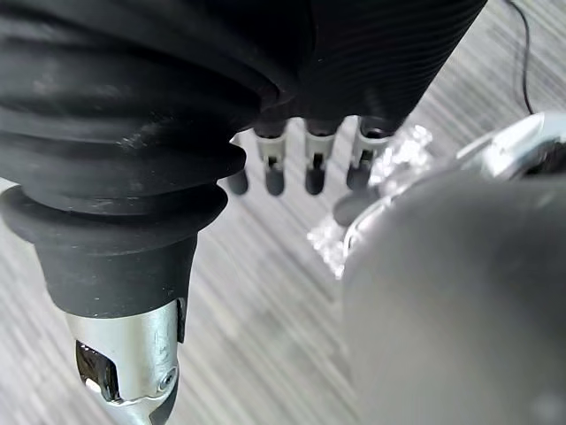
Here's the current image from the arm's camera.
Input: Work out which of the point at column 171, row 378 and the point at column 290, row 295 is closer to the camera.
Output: point at column 171, row 378
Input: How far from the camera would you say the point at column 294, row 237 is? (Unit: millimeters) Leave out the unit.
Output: 581
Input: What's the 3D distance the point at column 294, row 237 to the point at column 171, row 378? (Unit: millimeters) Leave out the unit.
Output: 488
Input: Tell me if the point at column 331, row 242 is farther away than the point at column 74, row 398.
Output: No
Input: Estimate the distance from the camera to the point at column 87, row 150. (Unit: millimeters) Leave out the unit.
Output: 51
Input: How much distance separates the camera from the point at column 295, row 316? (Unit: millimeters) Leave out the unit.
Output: 597
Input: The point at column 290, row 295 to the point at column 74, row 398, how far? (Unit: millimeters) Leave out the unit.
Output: 705
